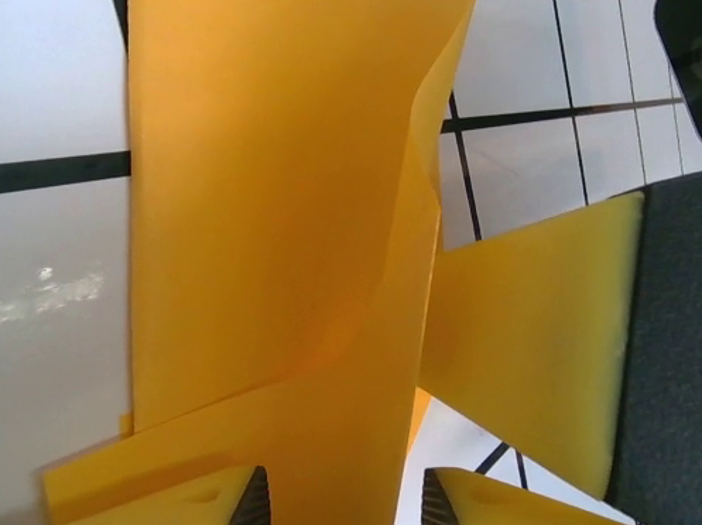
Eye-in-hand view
If you stretched a string from the paper seen at (270, 202) straight to the point at (626, 210), how long would it be?
1: 1.9 cm
2: 6.6 cm
3: 12.2 cm
4: 3.6 cm
Answer: 2
How far is the paper seen at (270, 202) from me, looking through this camera?
1: 17.6 cm
2: 11.0 cm
Answer: 2
Camera-to-point at (352, 85) range?
1: 3.7 cm
2: 5.7 cm
3: 8.6 cm
4: 13.0 cm
Answer: 4
Quick one: depth of the point at (61, 456)?
1: 12.8 cm
2: 7.8 cm
3: 34.4 cm
4: 21.0 cm
Answer: 2
How far away from the viewer does the point at (629, 232) sit?
1: 9.7 cm
2: 6.3 cm
3: 4.2 cm
4: 2.7 cm
Answer: 2
